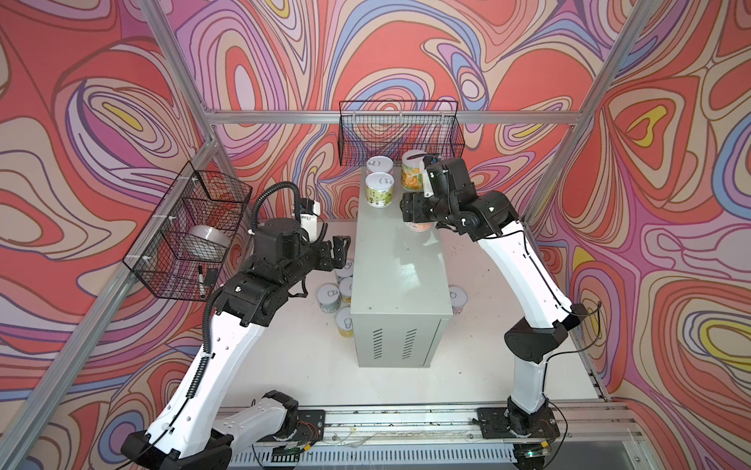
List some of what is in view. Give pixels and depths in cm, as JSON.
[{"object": "green labelled can", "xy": [379, 185], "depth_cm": 75.2}, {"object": "pink labelled can", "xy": [379, 163], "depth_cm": 80.7}, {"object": "white tape roll", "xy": [215, 236], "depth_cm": 74.4}, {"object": "grey can", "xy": [342, 272], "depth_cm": 58.6}, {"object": "teal can", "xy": [329, 295], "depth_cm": 93.4}, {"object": "white grey can", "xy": [458, 296], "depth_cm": 94.6}]
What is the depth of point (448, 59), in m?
0.84
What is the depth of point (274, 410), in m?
0.61
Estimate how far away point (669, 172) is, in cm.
66.0
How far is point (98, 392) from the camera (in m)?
0.57
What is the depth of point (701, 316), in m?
0.60
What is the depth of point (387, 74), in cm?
85.8
